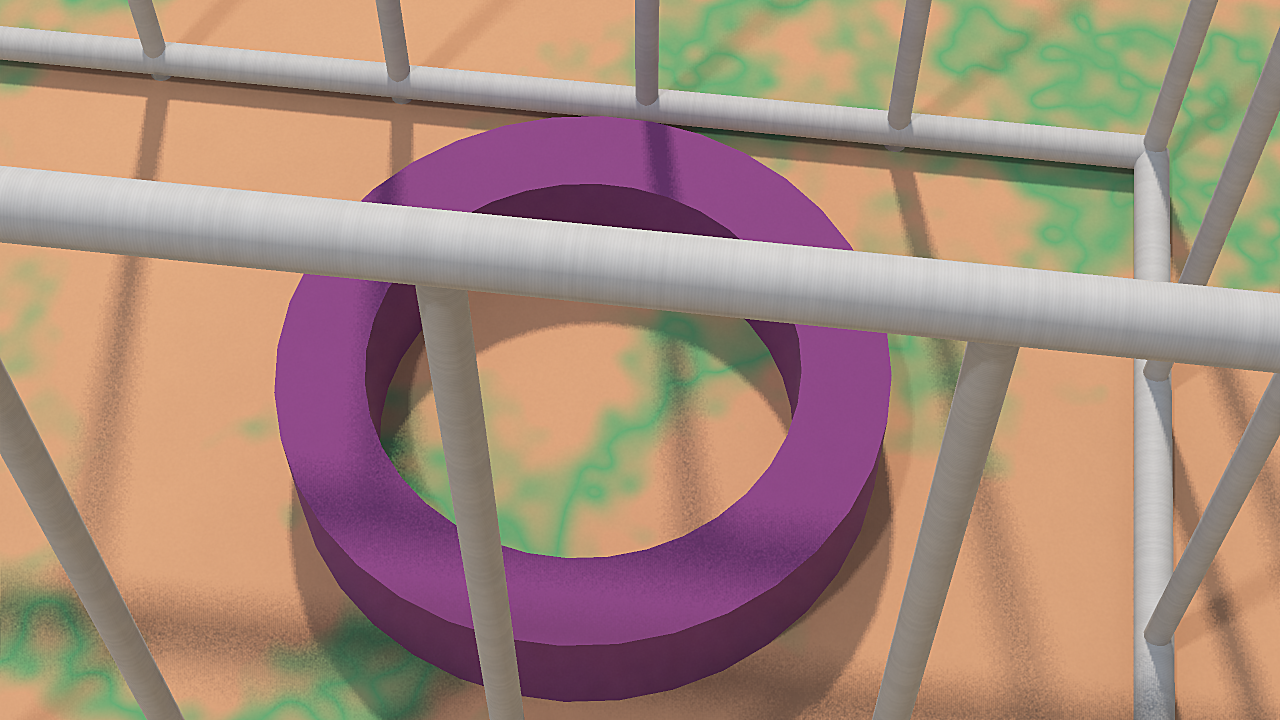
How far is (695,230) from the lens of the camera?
15.20 inches

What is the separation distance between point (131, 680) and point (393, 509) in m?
0.08

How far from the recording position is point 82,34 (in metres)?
0.42

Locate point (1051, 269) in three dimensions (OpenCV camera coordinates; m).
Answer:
(0.079, -0.017, 0.402)

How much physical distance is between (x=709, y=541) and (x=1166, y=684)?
0.08m

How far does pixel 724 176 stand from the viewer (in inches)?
15.13

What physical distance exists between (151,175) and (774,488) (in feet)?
0.48

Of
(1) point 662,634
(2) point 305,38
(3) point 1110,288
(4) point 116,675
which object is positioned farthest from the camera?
(2) point 305,38

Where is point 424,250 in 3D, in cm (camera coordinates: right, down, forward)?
(-1.9, -0.9, 18.1)

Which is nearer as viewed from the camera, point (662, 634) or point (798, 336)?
point (662, 634)

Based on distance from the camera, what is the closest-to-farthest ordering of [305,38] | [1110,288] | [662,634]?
[1110,288], [662,634], [305,38]

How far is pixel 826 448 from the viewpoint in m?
0.35

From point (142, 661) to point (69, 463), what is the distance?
0.11 metres

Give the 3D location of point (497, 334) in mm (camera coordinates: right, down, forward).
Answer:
(-27, -5, 395)

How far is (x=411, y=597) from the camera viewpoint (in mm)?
341

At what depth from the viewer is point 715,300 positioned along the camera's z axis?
0.18 metres

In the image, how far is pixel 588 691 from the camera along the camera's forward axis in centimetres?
35.3

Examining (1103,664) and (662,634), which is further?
(1103,664)

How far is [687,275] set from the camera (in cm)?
17.9

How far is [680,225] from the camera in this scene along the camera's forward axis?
15.25 inches

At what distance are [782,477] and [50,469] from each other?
0.492ft

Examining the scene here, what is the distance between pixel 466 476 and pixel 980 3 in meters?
0.25

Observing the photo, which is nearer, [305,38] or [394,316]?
[394,316]
